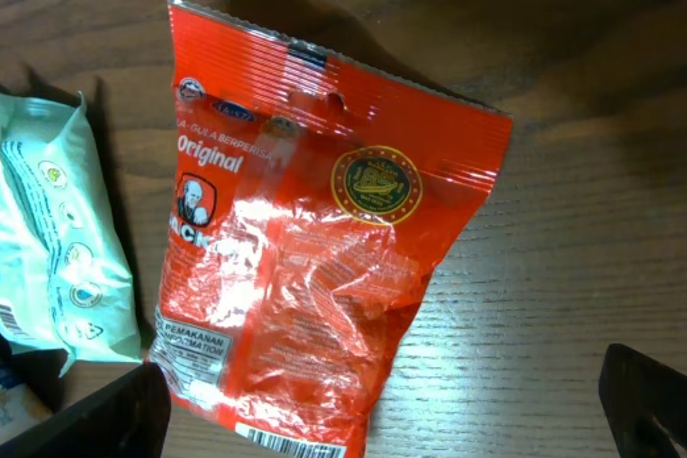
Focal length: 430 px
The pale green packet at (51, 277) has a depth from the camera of 0.19 meters.
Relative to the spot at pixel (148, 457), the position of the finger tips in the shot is higher.
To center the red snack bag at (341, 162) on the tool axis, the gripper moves 0.01 meters left and 0.04 meters up.
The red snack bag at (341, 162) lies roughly 0.07 meters from the fingertips.
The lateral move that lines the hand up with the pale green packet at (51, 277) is 0.14 meters left.
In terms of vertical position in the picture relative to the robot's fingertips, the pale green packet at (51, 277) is further up.
